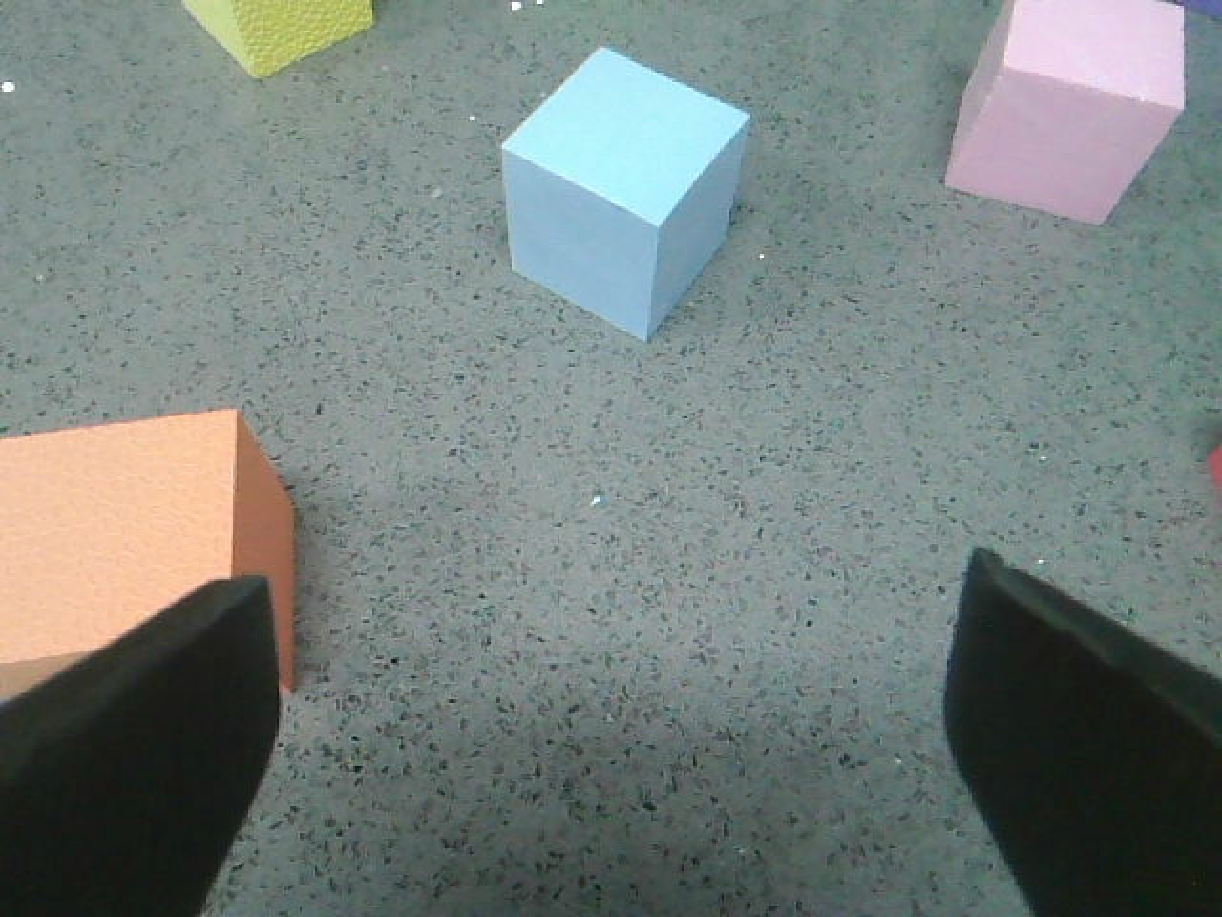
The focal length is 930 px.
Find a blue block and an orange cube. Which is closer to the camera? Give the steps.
Blue block: at (621, 167), depth ≈ 29.6 cm
Orange cube: at (121, 514), depth ≈ 22.8 cm
Depths: 22.8 < 29.6
Closer: orange cube
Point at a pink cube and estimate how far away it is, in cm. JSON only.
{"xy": [1075, 86], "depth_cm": 32.7}
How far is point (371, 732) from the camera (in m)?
0.262
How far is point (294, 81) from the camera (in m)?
0.398
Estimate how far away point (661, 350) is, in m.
0.333
